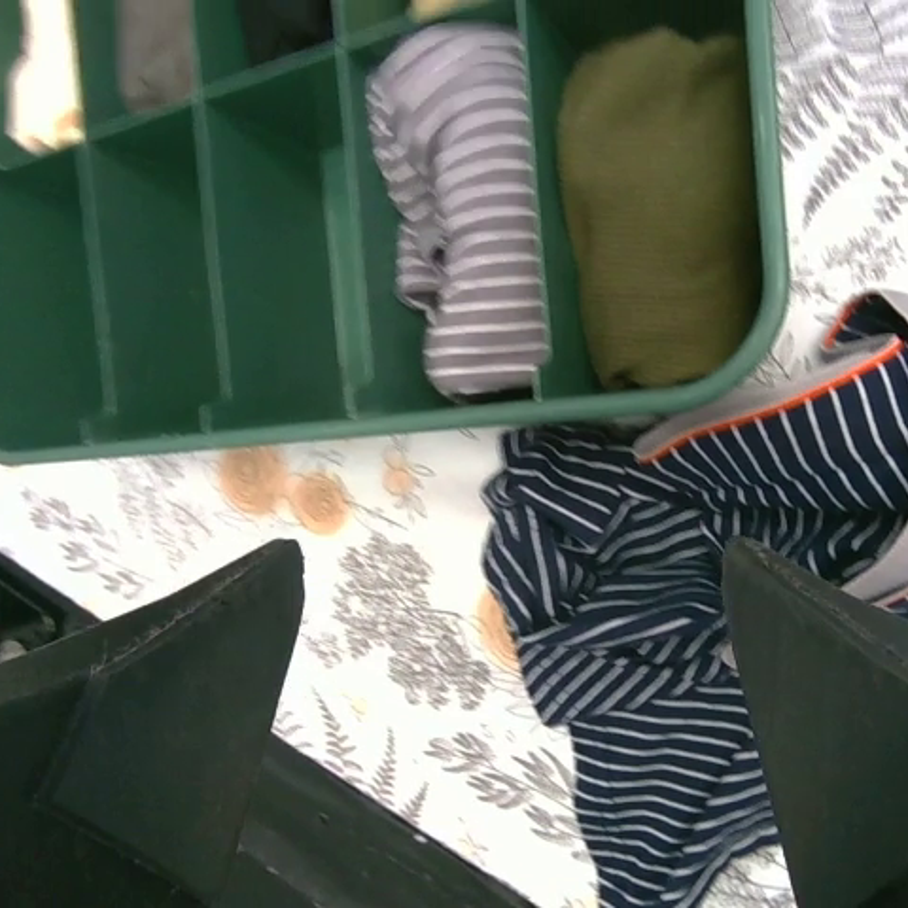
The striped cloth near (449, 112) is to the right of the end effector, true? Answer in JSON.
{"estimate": false}

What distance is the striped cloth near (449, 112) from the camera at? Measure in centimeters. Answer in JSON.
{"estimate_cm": 21.0}

